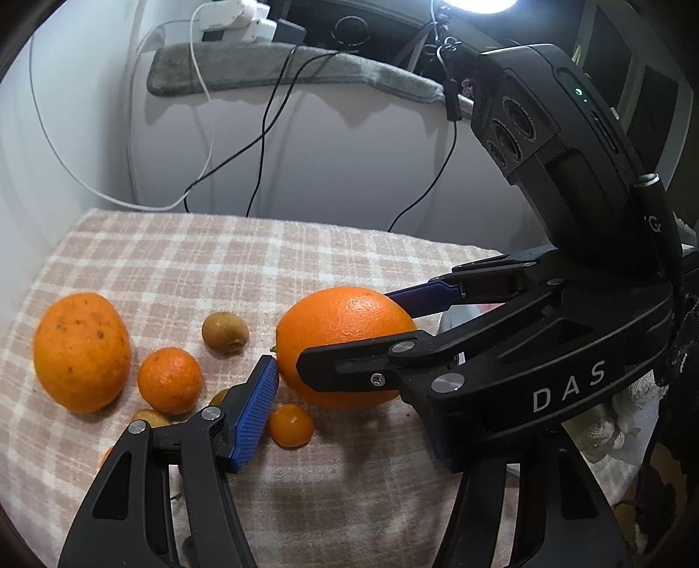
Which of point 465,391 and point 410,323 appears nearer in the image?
point 465,391

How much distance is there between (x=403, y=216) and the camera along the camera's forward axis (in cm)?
47.7

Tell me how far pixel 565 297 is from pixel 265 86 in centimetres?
39.5

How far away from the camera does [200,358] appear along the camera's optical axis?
15.3 cm

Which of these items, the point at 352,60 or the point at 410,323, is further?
the point at 352,60

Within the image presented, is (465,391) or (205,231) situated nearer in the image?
(465,391)

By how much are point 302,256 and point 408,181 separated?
281 millimetres

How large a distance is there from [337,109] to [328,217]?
0.189 meters

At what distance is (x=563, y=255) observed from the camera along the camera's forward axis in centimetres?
8.9

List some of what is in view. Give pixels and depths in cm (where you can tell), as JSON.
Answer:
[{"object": "mandarin", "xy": [171, 380], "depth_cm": 11.1}, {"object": "small kumquat-like fruit", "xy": [291, 425], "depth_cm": 12.1}, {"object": "speckled large orange", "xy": [82, 352]}, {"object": "brown kiwi-like fruit", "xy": [225, 333], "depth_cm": 14.9}]

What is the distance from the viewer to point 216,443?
6.4 centimetres

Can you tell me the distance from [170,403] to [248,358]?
6.3 cm

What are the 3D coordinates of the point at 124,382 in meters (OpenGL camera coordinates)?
(-0.130, -0.054, -0.111)

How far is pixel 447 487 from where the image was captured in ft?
0.414

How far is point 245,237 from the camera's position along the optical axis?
0.784 ft

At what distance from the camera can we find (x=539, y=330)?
1.93 inches

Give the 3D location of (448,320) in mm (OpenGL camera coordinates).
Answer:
(74, -22, -183)

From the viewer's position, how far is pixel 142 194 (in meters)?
0.346
